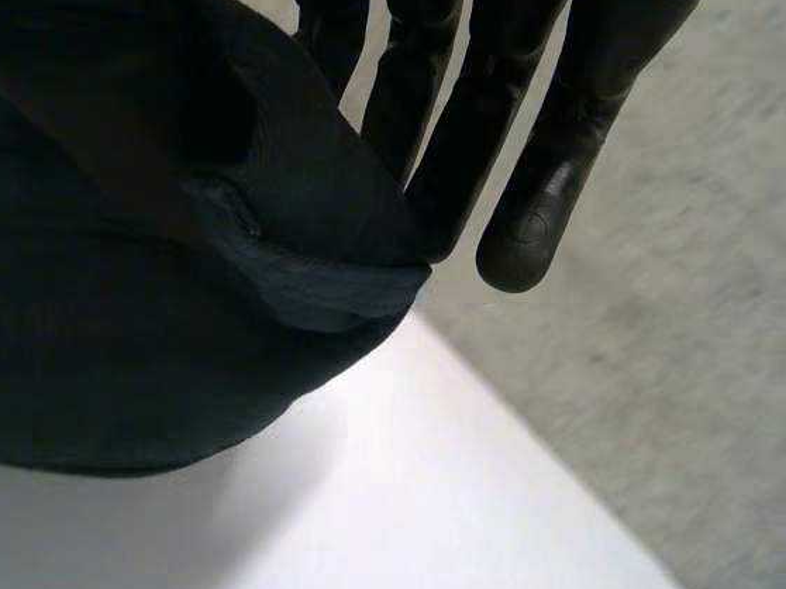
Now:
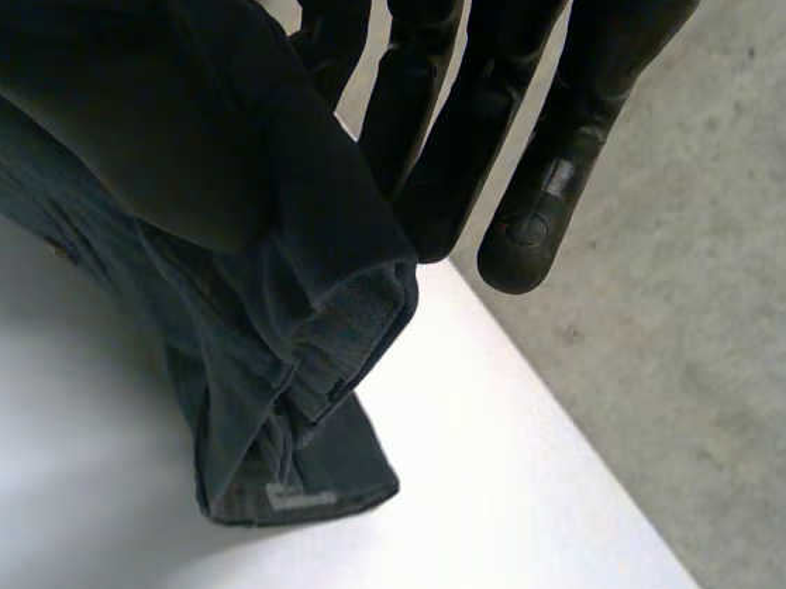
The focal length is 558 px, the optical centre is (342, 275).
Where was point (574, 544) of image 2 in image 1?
[475, 488]
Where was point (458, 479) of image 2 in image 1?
[319, 428]
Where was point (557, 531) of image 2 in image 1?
[453, 476]
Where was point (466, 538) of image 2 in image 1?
[339, 505]
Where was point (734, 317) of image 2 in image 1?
[612, 190]
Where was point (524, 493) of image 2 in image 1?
[408, 436]
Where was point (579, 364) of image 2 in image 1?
[450, 277]
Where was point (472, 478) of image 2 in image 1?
[338, 424]
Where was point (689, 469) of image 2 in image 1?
[584, 378]
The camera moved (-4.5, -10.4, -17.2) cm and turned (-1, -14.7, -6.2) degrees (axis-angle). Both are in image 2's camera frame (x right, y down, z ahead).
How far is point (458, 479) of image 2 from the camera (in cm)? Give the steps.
Match in image 1: (319, 428)
Lens distortion: small
Corrected for the turn = (319, 428) rotated by (1, 14.7, 6.2) degrees = (447, 425)
Shift in y = 425 - 479 = -54 px
Pixels from centre = 425 - 275 = 150 px
Depth = (focal length × move down - pixels from centre × move ahead) / shift = (558 × (-10.4) - 150 × (-17.2)) / (-54) = (-5803.2 - (-2580)) / (-54) = -3223.2 / (-54) = 59.7 cm
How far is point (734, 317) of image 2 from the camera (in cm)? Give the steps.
Match in image 1: (612, 190)
Lens distortion: small
Corrected for the turn = (612, 190) rotated by (1, 14.7, 6.2) degrees = (830, 207)
Shift in y = 207 - 317 = -110 px
Pixels from centre = 207 - 275 = -68 px
Depth = (focal length × move down - pixels from centre × move ahead) / shift = (558 × (-10.4) - (-68) × (-17.2)) / (-110) = (-5803.2 - 1169.6) / (-110) = -6972.8 / (-110) = 63.4 cm
